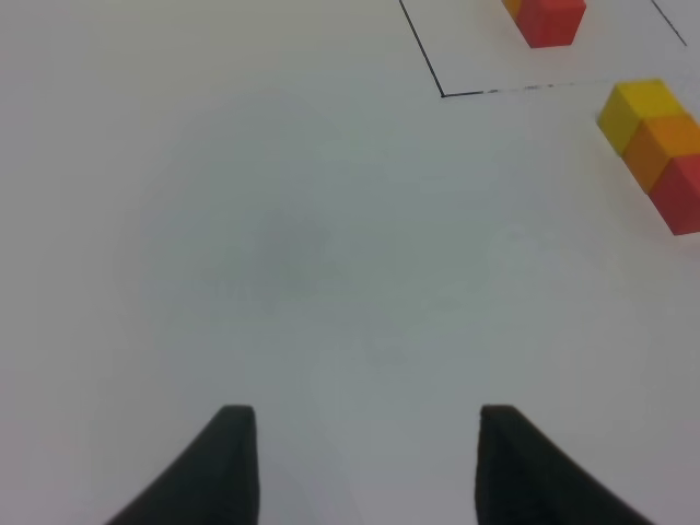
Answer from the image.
Q: Looking at this photo, what's the depth of the spot at pixel (x=95, y=378) in centimeters?
A: The spot at pixel (x=95, y=378) sits about 36.3 centimetres away.
Q: Looking at this photo, what's the depth of the spot at pixel (x=187, y=419) in centimeters?
A: Maybe 35.3 centimetres.
Q: Work out whether the spot at pixel (x=267, y=48) or the spot at pixel (x=516, y=220) is the more distant one.
A: The spot at pixel (x=267, y=48) is the more distant one.
Q: What is the distance between the camera and the spot at pixel (x=649, y=331) in centimeters?
A: I'd estimate 41.2 centimetres.
Q: How far is the spot at pixel (x=374, y=78) from where the picture was taken in centimeters?
A: It's roughly 55.0 centimetres from the lens.
